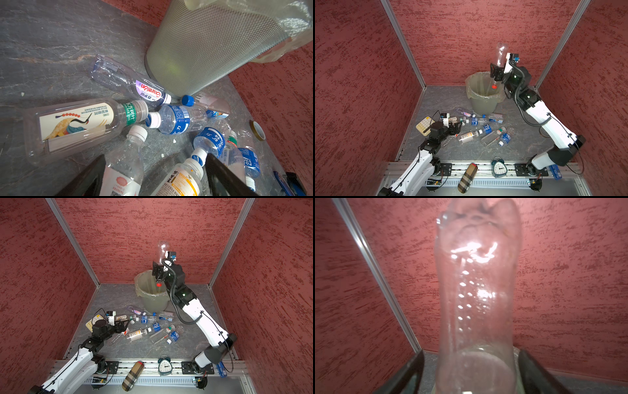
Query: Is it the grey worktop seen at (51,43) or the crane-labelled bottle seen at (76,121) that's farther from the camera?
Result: grey worktop
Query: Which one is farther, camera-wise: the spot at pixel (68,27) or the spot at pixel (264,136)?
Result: spot at pixel (264,136)
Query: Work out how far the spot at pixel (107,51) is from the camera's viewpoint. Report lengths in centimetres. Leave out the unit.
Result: 29.3
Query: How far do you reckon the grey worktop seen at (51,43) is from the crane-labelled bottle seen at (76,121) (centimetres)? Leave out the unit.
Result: 20.0
